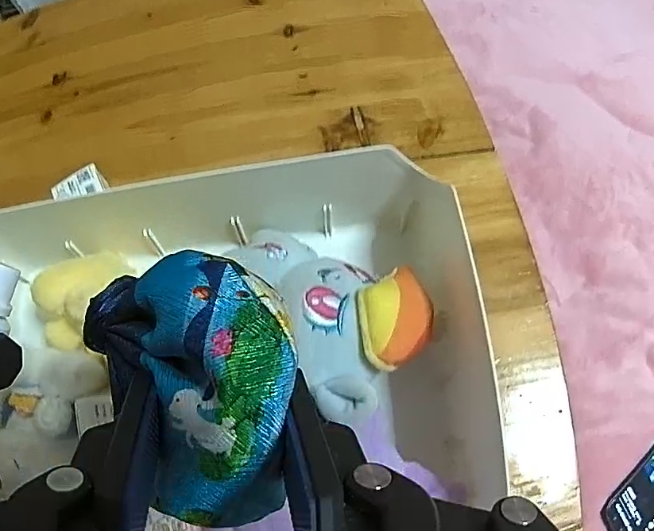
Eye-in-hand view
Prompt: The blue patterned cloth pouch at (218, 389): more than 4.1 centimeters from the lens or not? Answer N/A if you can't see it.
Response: yes

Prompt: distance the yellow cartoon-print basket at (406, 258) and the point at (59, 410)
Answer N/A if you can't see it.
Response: N/A

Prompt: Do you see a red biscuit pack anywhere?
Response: no

